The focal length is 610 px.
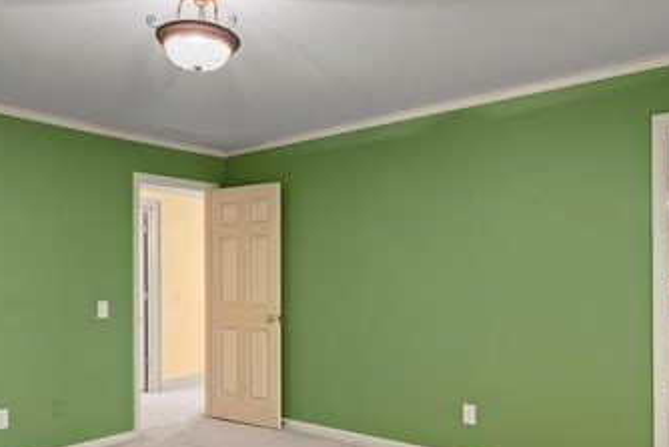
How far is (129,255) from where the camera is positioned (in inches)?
189

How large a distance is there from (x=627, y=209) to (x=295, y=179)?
2604 millimetres

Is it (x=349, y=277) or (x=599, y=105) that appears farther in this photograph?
(x=349, y=277)

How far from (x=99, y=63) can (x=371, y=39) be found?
1.46 m

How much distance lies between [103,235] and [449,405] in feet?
9.39

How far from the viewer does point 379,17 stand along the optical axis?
2856 mm

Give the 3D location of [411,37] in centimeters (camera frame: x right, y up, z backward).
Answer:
(37, 90, -311)

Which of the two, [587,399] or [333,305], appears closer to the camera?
[587,399]

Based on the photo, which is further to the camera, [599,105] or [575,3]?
[599,105]

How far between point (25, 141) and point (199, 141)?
143 cm

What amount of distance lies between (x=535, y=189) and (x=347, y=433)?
7.60 ft

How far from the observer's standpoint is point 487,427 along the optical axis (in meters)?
3.95

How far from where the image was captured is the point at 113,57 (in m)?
3.24

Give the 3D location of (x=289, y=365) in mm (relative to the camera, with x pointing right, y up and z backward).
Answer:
(-390, -1220, -5103)

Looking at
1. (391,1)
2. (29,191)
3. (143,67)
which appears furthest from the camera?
(29,191)

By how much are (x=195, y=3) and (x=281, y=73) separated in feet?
3.28

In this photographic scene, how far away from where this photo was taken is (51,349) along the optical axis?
4.23 meters

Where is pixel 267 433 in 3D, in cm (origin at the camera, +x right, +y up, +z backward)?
(-55, -173, -485)

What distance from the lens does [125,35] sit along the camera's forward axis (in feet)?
9.77

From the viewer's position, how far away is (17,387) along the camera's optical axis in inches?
158

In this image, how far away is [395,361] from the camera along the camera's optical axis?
4.47 meters

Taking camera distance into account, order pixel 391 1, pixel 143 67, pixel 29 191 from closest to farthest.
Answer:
pixel 391 1 → pixel 143 67 → pixel 29 191

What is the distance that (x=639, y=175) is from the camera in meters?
3.49
